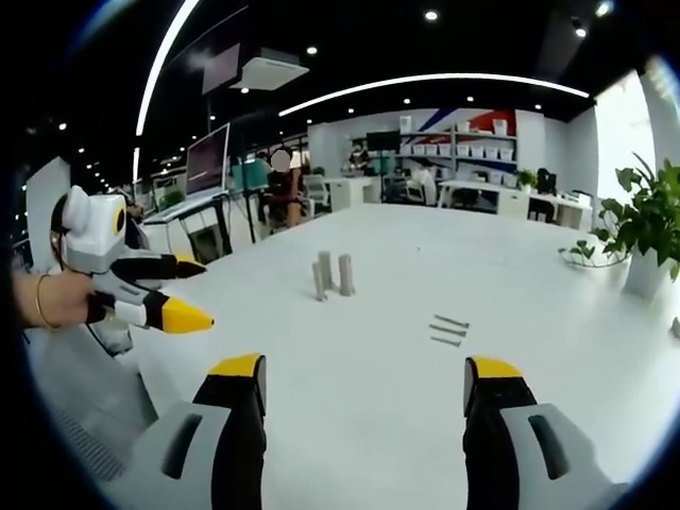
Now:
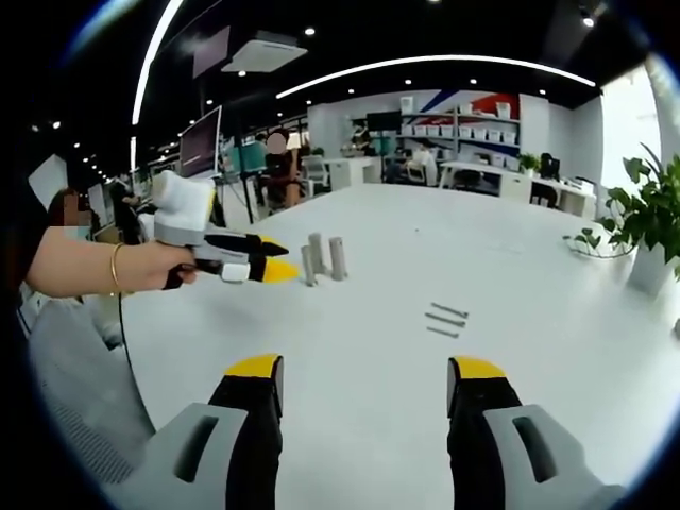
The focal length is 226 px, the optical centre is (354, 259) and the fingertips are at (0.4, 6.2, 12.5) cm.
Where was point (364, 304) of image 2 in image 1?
[372, 317]
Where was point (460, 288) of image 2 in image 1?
[461, 301]
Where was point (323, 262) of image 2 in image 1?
[332, 279]
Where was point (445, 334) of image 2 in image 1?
[447, 343]
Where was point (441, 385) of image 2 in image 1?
[450, 388]
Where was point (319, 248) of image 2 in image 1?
[328, 265]
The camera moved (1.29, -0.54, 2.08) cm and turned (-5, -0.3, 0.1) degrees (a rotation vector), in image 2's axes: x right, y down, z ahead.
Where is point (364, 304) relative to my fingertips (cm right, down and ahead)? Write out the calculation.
Same point in image 1: (372, 317)
Lens distortion: small
With the camera's turn undone = (372, 317) rotated by (5, 0.3, -0.1) degrees = (373, 296)
Parallax in x = 373 - 364 = 9 px, too small to triangulate
Depth by eye ~ 29.2 cm
Right of the camera = (x - centre x) * depth / focal length = (364 - 354) * 29.2 / 226 = 1.3 cm
Down from the camera = (y - centre y) * depth / focal length = (304 - 259) * 29.2 / 226 = 5.8 cm
Offset = (right, down, depth) - fingertips = (1.3, 5.8, 29.2) - (0.4, 6.2, 12.5) = (0.9, -0.4, 16.7) cm
If I closed now, would that point be between the fingertips? no
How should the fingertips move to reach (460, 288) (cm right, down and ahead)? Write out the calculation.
Same point in image 1: (461, 301)
Lens distortion: small
With the camera's turn undone = (461, 301) rotated by (5, 0.3, -0.1) degrees = (461, 281)
Parallax in y = 281 - 288 = -7 px, too small to triangulate
Depth by eye ~ 30.3 cm
Right of the camera ~ 15.5 cm
Down from the camera ~ 4.3 cm
Offset = (right, down, depth) - fingertips = (15.5, 4.3, 30.3) - (0.4, 6.2, 12.5) = (15.1, -1.9, 17.8) cm
If I closed now, would that point be between the fingertips? no
